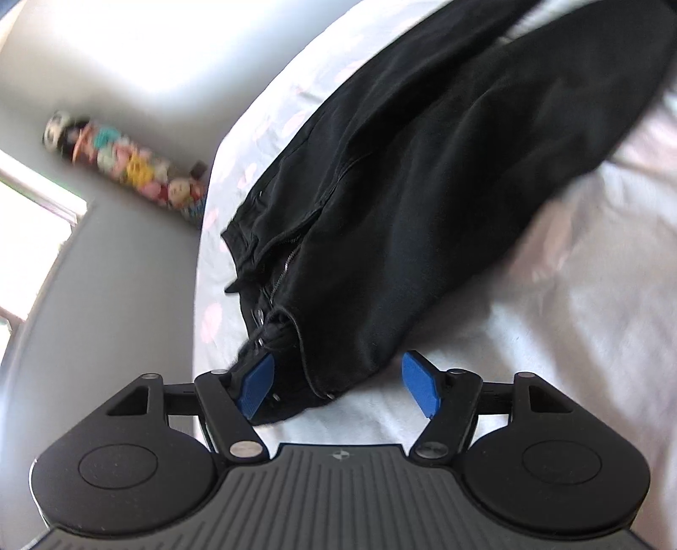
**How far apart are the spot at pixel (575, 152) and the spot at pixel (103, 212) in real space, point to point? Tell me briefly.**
About 196.4 centimeters, straight-line.

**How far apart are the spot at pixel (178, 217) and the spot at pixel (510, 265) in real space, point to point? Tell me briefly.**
About 213.5 centimeters, straight-line.

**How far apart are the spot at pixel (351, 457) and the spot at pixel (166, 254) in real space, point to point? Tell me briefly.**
About 185.9 centimeters, straight-line.

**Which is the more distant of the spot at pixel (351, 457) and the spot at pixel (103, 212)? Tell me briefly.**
The spot at pixel (103, 212), it's more distant.

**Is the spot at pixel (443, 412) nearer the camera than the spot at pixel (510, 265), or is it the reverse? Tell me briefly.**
The spot at pixel (443, 412), I think.

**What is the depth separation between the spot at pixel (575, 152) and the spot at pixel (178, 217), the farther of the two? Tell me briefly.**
Roughly 174.8 centimeters farther from the camera.

